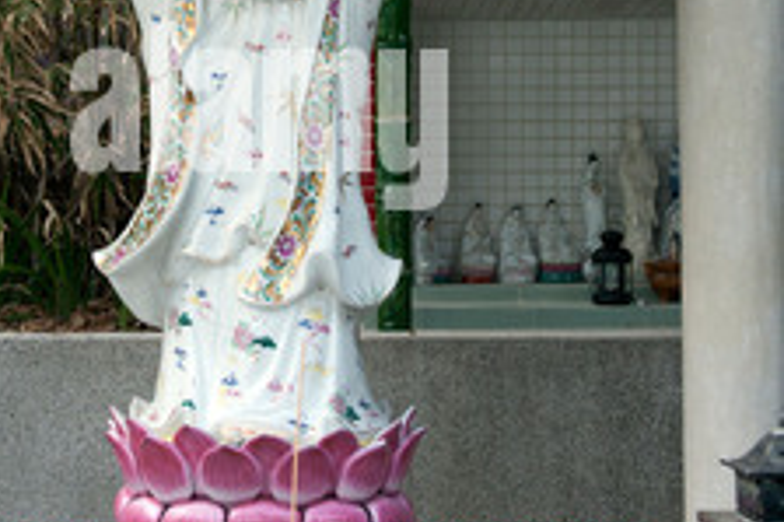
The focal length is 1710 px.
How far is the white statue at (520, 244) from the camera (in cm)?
734.8
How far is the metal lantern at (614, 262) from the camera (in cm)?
702.7
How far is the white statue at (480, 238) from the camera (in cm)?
736.7
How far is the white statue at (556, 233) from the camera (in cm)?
738.7
